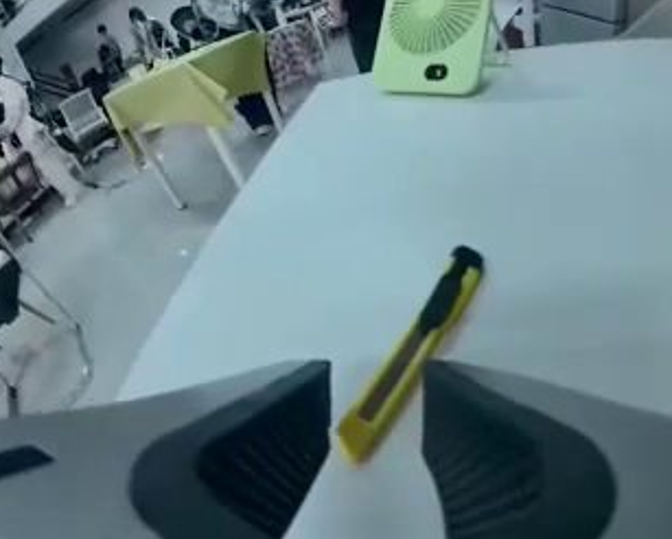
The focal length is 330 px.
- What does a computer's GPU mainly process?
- Graphics and parallel calculations
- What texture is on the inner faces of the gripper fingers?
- Ridged, with parallel grooves
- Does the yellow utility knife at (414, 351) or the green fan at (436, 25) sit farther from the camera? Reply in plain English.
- the green fan
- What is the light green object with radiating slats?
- It is a small portable fan.
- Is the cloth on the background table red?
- No, the cloth is yellow.
